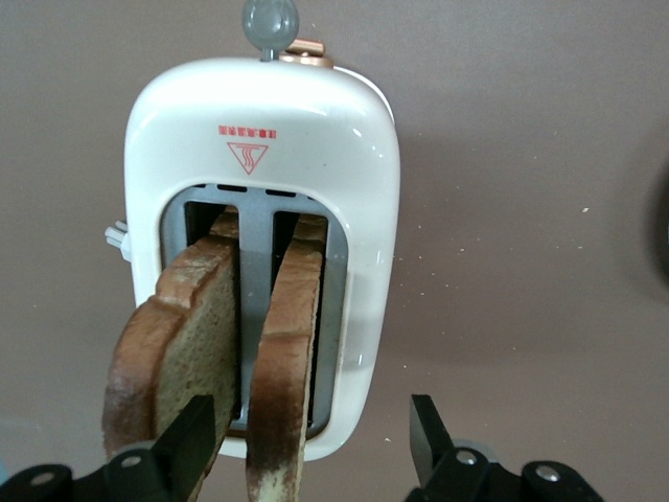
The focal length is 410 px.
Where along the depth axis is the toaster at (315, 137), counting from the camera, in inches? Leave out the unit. 7
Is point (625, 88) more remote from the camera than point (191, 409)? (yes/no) Yes
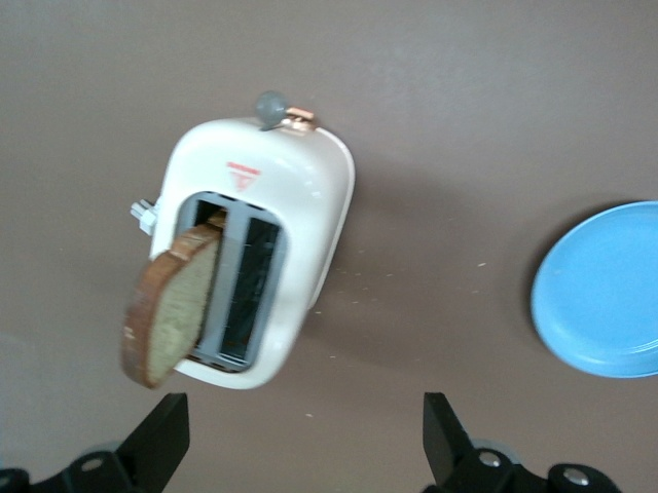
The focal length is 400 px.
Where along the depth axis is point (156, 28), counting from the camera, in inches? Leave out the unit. 16
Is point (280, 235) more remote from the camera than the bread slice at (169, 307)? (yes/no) Yes
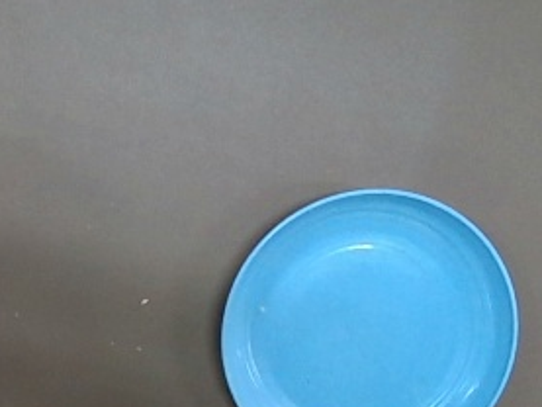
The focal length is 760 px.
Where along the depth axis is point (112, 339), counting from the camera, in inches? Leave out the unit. 20
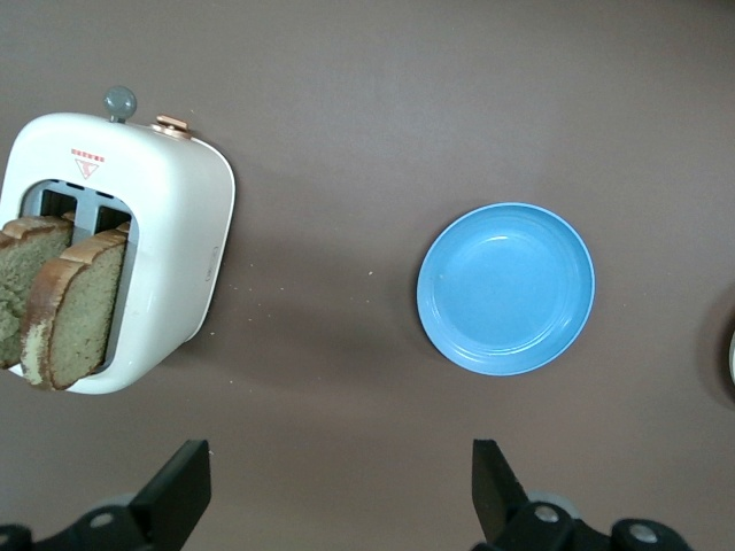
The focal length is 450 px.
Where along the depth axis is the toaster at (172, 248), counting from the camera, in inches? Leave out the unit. 14
